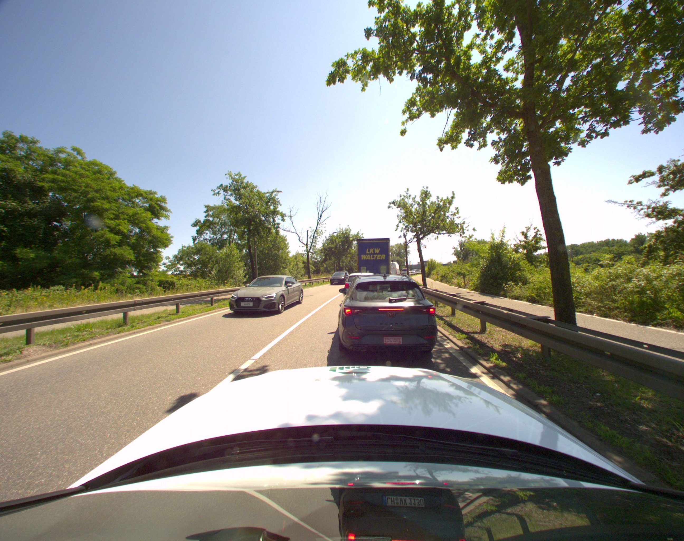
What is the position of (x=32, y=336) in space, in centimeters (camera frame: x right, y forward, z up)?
(-719, 586, -153)

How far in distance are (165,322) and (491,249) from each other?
47.3 feet

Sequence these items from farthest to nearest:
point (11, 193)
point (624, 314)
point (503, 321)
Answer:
point (11, 193), point (624, 314), point (503, 321)

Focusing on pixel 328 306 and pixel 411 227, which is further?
pixel 411 227

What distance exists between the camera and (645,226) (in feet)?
37.0

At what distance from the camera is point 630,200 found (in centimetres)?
1125

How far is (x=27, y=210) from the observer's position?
16357mm

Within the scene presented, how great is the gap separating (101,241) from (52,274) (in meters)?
6.09

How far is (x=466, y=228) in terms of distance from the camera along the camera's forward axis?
15.1 meters

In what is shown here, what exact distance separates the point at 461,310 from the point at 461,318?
122cm

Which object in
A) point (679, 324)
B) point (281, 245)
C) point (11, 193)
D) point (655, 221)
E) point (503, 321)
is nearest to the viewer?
point (503, 321)

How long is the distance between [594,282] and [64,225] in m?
33.3

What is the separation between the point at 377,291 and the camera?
4308 mm

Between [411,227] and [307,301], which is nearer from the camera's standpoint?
[307,301]

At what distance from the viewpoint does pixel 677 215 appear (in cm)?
1062

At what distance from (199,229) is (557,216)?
42.5 meters

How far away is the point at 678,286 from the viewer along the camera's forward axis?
5.60 meters

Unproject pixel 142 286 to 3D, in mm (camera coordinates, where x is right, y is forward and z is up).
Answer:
(-15170, 18988, -1267)

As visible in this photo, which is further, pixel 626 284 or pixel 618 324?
pixel 626 284

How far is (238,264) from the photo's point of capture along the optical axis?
26660 mm

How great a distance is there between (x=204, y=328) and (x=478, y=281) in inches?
531

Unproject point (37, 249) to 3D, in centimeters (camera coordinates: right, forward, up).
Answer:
(-1890, 1566, 118)

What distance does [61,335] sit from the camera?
19.8 feet
